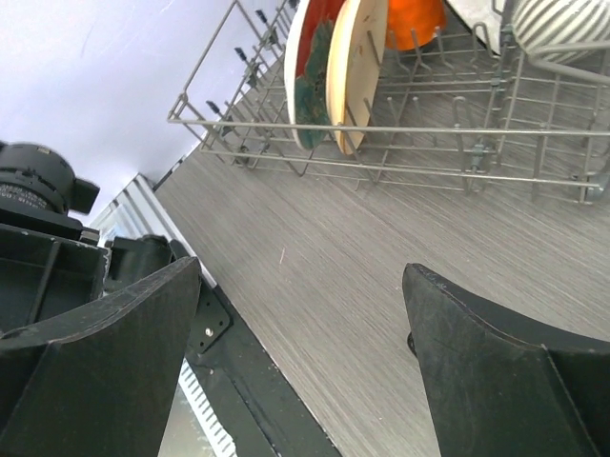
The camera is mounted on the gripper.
the spot at x=10, y=269 further than 8 centimeters from cam
Format: JSON
Answer:
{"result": true}
Tell me whether the spot at x=12, y=240 is closer to the camera than the spot at x=278, y=385. Format: JSON
Answer:
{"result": true}
closest to cam between the spot at x=468, y=102 and the spot at x=550, y=230? Format: JSON
Answer:
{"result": "spot at x=550, y=230"}
Is the spot at x=134, y=161 less than 100 centimeters away from where the picture was taken? Format: JSON
Answer:
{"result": true}
